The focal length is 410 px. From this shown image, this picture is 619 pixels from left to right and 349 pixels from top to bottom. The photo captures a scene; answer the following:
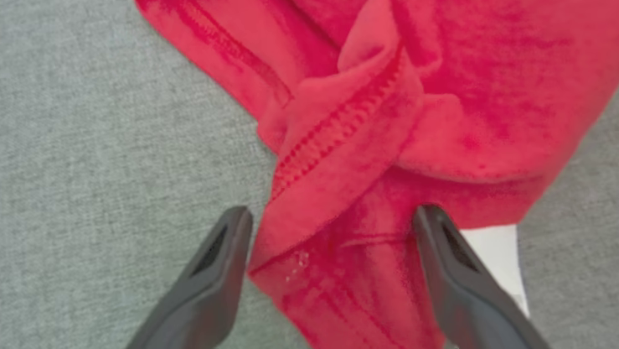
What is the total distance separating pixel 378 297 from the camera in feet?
0.337

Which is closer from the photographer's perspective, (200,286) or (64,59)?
(200,286)

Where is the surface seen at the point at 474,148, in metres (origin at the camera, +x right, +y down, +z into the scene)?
(0.043, -0.007, 0.106)

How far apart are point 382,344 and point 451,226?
3.5 cm

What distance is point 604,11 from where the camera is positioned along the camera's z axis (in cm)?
10.9

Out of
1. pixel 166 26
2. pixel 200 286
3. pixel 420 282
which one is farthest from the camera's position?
pixel 166 26

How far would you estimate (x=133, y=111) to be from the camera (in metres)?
0.125

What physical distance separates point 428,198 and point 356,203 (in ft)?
0.061

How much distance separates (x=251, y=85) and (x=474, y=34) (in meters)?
0.069

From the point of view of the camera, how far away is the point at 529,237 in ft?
0.374

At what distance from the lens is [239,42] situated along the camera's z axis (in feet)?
0.420

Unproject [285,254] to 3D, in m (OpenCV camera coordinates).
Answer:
(-0.006, 0.020, 0.105)

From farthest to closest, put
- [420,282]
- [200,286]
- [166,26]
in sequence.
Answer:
[166,26] > [420,282] > [200,286]

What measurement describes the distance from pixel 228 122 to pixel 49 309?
0.226 ft

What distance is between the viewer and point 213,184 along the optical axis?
0.390ft

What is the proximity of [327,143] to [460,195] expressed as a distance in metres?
0.037

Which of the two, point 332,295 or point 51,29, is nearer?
point 332,295

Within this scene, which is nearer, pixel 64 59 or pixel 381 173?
pixel 381 173

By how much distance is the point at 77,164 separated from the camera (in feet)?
0.395

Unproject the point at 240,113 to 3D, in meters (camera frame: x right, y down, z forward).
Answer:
(-0.021, -0.018, 0.125)

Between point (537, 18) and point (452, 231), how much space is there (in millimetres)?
72

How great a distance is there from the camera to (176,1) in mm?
135

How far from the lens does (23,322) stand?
11.1 centimetres
